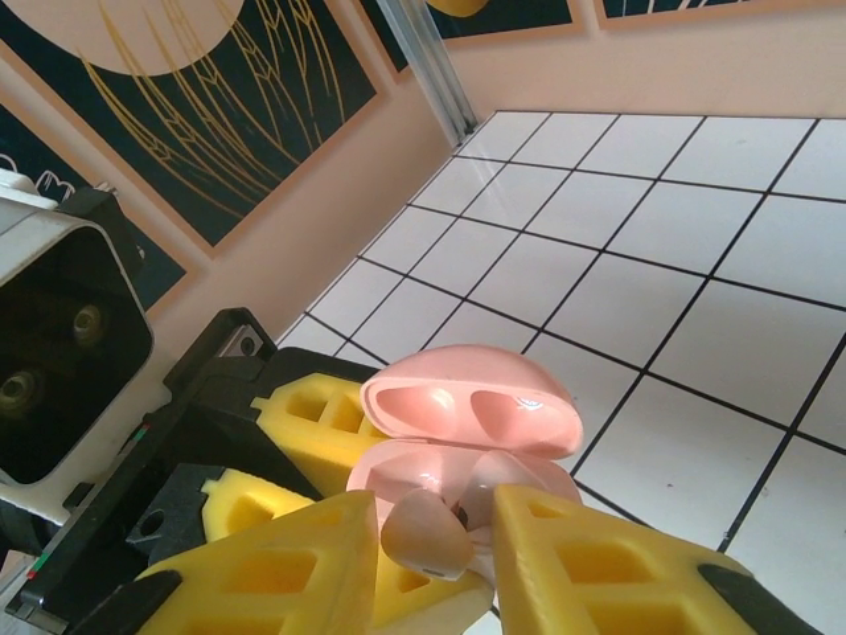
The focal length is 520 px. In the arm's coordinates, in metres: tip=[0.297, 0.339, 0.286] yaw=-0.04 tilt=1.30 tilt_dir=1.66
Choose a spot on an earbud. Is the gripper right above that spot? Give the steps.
Earbud: pixel (424, 539)
Going straight down, the gripper lands at: (434, 515)
Offset right in the picture: about -0.002 m
Offset up in the picture: about -0.005 m
Picture right, in the arm's axes = (cos(yaw), sin(yaw)) = (cos(-0.04), sin(-0.04)) = (0.999, -0.040)
Picture up, in the arm's axes = (-sin(yaw), cos(yaw)) = (0.040, 0.999)
Move = offset right * picture right + offset up * picture up = -0.002 * (0.999, -0.040) + (-0.005) * (0.040, 0.999) = (-0.002, -0.005) m
Goal = tip + move = (0.297, 0.339) + (-0.002, -0.005) = (0.295, 0.334) m
Length of the move = sqrt((-0.002)^2 + (-0.005)^2) = 0.005 m
Lined up (within 0.02 m)? 0.005 < 0.02, so yes
